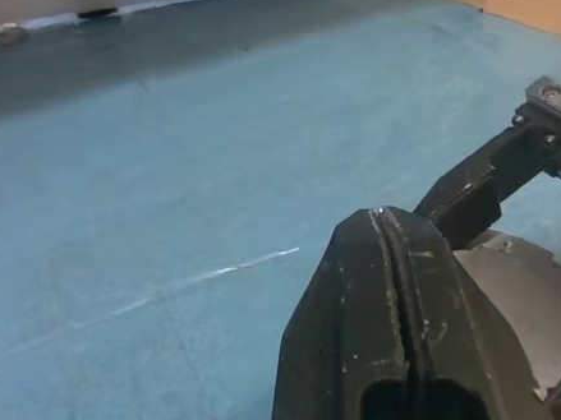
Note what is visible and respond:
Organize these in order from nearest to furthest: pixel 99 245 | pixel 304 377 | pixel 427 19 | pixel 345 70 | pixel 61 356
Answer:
pixel 304 377 < pixel 61 356 < pixel 99 245 < pixel 345 70 < pixel 427 19

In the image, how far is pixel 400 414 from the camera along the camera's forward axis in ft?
0.205

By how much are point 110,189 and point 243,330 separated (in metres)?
0.138

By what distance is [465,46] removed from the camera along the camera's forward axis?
0.412 meters

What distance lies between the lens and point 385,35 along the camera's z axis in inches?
17.67

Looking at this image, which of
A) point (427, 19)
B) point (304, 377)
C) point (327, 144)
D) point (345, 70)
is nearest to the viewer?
point (304, 377)

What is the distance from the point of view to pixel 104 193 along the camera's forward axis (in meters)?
0.295

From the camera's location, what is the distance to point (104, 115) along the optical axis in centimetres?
37.7

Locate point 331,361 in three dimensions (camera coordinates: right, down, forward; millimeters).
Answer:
(6, 19, 62)

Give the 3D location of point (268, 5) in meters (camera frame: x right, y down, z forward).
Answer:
(-0.013, -0.232, 0.559)

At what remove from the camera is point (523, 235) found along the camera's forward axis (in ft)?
0.746

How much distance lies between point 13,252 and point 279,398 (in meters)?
0.240

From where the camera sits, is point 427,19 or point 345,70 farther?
point 427,19

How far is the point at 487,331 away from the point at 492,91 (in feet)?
1.047

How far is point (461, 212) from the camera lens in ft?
0.507

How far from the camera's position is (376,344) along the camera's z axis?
63mm

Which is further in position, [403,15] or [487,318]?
[403,15]

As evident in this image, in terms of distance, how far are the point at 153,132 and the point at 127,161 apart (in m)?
0.036

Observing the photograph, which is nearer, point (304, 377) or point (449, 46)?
point (304, 377)

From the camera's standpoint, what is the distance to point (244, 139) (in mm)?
326

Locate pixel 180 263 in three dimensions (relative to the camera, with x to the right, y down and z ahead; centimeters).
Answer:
(-4.6, 2.5, 24.1)

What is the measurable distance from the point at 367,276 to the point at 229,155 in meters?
0.246
